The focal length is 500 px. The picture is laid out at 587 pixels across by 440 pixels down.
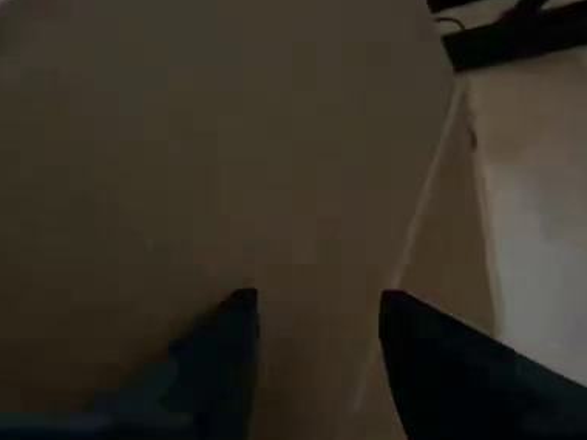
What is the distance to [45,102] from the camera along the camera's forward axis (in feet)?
0.267

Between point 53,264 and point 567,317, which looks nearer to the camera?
point 53,264

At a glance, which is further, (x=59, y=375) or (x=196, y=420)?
(x=59, y=375)

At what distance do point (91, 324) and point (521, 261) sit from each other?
453 mm

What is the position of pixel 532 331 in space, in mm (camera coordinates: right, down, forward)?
(197, 92, 420)

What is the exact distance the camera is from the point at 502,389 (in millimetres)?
64

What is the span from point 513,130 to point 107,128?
22.57 inches

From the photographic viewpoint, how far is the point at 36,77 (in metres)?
0.081

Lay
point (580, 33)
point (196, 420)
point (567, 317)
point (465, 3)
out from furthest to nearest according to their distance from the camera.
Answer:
point (465, 3)
point (580, 33)
point (567, 317)
point (196, 420)

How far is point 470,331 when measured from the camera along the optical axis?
0.084 meters

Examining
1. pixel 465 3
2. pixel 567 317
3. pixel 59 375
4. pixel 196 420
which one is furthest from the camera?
pixel 465 3

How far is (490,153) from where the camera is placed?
1.867 feet

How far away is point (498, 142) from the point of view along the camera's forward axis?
57.6 cm

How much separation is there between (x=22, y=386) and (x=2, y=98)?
0.046 meters

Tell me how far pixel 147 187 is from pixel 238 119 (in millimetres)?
31

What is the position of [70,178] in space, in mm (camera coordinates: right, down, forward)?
(-38, -7, 84)

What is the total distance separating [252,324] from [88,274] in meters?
0.030

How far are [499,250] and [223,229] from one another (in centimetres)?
42.9

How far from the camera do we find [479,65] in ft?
2.232

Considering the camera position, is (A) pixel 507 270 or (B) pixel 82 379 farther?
(A) pixel 507 270

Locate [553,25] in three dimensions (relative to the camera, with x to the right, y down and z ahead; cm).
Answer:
(33.1, -24.8, 65.1)

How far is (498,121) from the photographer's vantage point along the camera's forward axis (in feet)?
1.961

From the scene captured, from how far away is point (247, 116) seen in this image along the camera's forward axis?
0.119m
